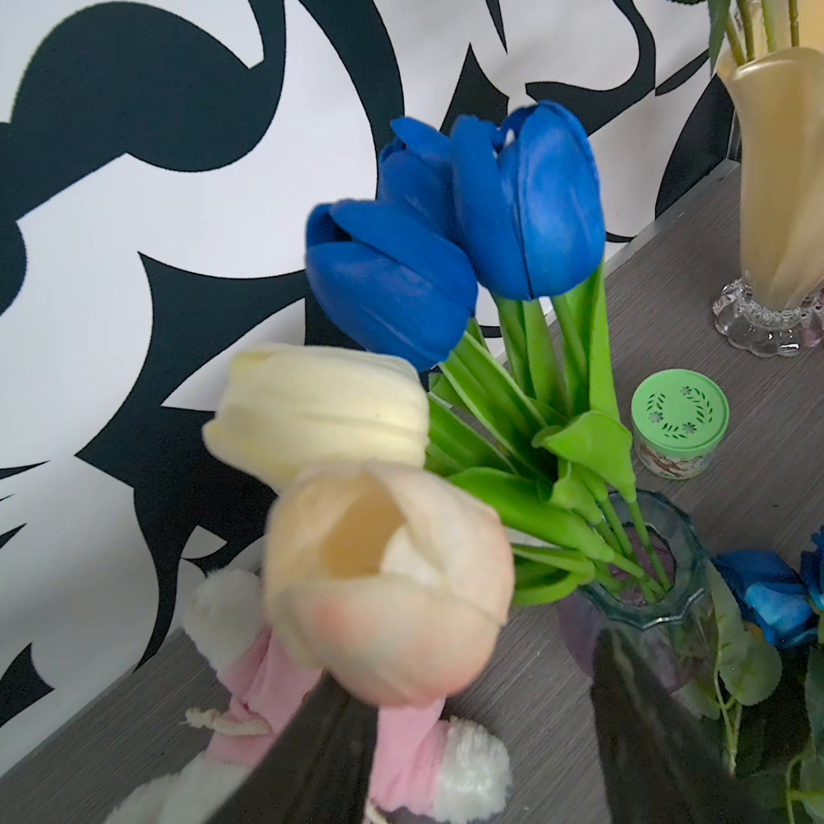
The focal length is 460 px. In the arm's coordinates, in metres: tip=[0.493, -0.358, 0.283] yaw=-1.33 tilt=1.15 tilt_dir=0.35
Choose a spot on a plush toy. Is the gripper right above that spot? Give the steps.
Plush toy: pixel (441, 770)
Going straight down, the gripper lands at: (479, 656)
Gap right in the picture ≈ -0.077 m
Gap up in the picture ≈ -0.014 m
Picture right, in the arm's axes = (cos(yaw), sin(yaw)) = (cos(-1.33), sin(-1.33)) = (0.238, -0.971)
Picture up, in the arm's axes = (-sin(yaw), cos(yaw)) = (0.971, 0.238)
Move = gap right × picture right + gap up × picture up = -0.077 × (0.238, -0.971) + (-0.014) × (0.971, 0.238) = (-0.032, 0.071) m
New position = tip + move = (0.493, -0.358) + (-0.032, 0.071) = (0.461, -0.287) m
Distance to move = √((-0.032)² + 0.071²) = 0.078 m
Lined up (within 0.02 m)? 0.078 ≥ 0.02, so no
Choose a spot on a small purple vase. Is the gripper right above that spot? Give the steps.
Small purple vase: pixel (679, 547)
Going straight down, the gripper lands at: (479, 656)
Gap right in the picture ≈ 0.064 m
Gap up in the picture ≈ 0.058 m
Picture right, in the arm's axes = (cos(yaw), sin(yaw)) = (cos(-1.33), sin(-1.33)) = (0.238, -0.971)
Picture up, in the arm's axes = (-sin(yaw), cos(yaw)) = (0.971, 0.238)
Move = gap right × picture right + gap up × picture up = 0.064 × (0.238, -0.971) + 0.058 × (0.971, 0.238) = (0.072, -0.048) m
New position = tip + move = (0.493, -0.358) + (0.072, -0.048) = (0.565, -0.406) m
Distance to move = √(0.072² + (-0.048)²) = 0.087 m
Lined up (within 0.02 m)? 0.087 ≥ 0.02, so no
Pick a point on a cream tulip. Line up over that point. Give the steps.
Cream tulip: pixel (312, 404)
Going straight down, the gripper lands at: (479, 656)
Gap right in the picture ≈ -0.021 m
Gap up in the picture ≈ 0.033 m
Picture right, in the arm's axes = (cos(yaw), sin(yaw)) = (cos(-1.33), sin(-1.33)) = (0.238, -0.971)
Picture up, in the arm's axes = (-sin(yaw), cos(yaw)) = (0.971, 0.238)
Move = gap right × picture right + gap up × picture up = -0.021 × (0.238, -0.971) + 0.033 × (0.971, 0.238) = (0.027, 0.028) m
New position = tip + move = (0.493, -0.358) + (0.027, 0.028) = (0.520, -0.330) m
Distance to move = √(0.027² + 0.028²) = 0.039 m
Already lined up (within 0.02 m)? 0.039 ≥ 0.02, so no
